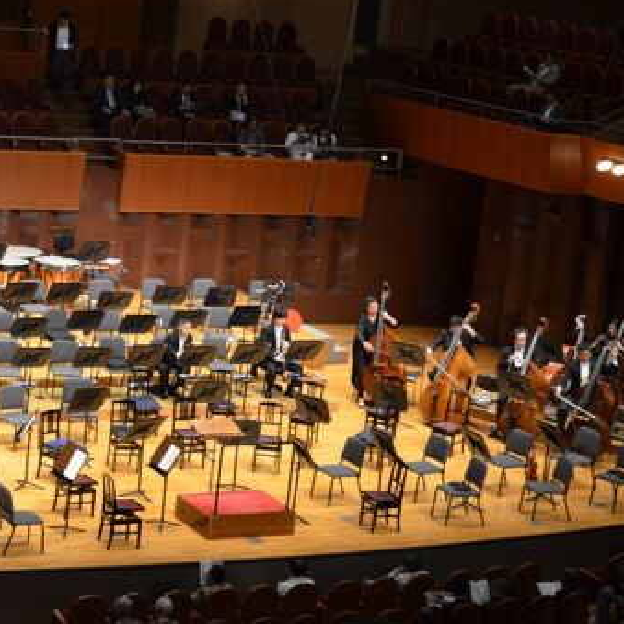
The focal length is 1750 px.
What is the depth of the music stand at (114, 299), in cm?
1618.8
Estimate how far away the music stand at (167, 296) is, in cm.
1662.5
